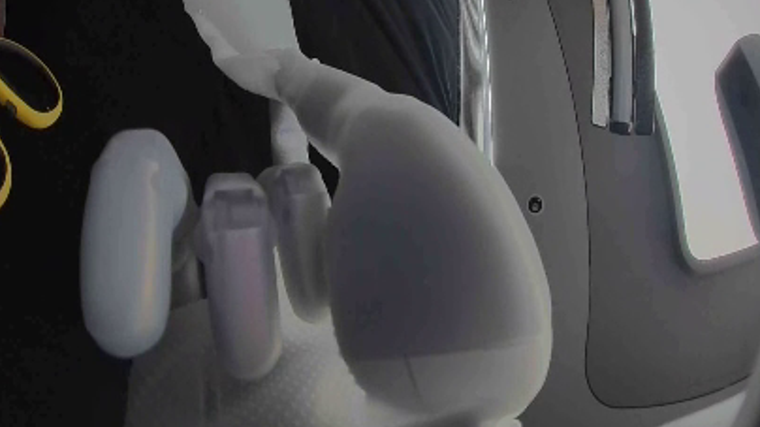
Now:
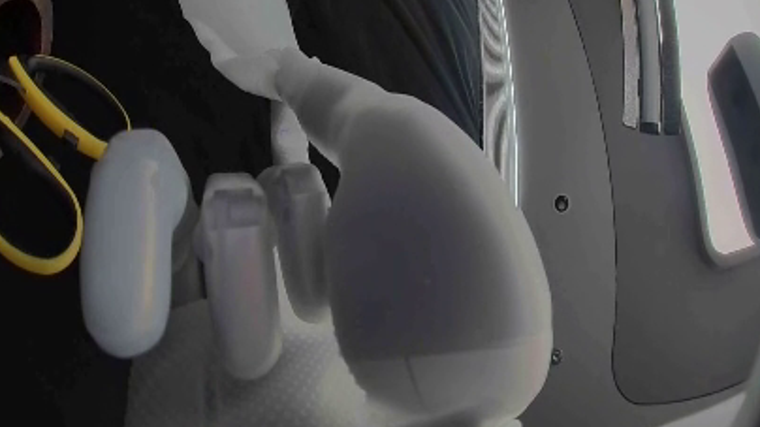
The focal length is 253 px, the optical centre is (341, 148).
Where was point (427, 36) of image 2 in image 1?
[403, 34]
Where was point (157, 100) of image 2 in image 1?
[120, 86]
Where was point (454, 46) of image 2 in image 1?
[431, 45]
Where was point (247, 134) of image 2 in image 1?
[207, 122]
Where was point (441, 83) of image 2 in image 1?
[415, 81]
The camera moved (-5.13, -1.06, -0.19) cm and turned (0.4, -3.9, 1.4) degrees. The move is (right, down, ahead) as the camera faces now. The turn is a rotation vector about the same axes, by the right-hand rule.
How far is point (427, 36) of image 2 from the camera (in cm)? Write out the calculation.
Same point in image 1: (403, 34)
Lens distortion: too large to triangulate
Depth ≈ 118.6 cm
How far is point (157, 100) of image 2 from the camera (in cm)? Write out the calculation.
Same point in image 1: (120, 86)
Lens distortion: too large to triangulate
Depth ≈ 39.4 cm
